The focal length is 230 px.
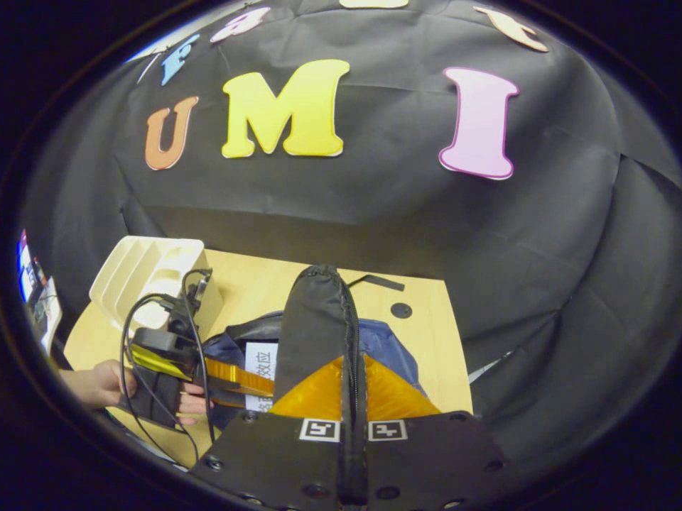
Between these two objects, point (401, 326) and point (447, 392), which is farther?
point (401, 326)

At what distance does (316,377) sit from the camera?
10.3 cm

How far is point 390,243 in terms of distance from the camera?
0.607m

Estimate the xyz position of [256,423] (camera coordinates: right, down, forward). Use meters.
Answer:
(-0.032, 0.066, 0.058)

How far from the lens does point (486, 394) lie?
621mm

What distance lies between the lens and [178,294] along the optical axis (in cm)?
36.4

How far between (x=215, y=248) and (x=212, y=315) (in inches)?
14.99

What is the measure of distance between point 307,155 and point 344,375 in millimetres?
543

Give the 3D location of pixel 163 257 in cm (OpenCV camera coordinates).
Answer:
(-42.3, -0.9, 44.1)

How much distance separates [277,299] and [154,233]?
0.671 meters

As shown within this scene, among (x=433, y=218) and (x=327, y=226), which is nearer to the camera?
(x=433, y=218)

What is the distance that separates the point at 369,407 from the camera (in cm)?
7.7

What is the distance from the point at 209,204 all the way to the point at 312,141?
0.412 metres

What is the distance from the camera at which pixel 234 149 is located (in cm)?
54.7

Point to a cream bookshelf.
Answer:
(147,273)

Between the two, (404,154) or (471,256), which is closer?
(404,154)

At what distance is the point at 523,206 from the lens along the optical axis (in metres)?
0.434

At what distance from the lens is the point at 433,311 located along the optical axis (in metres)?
0.551
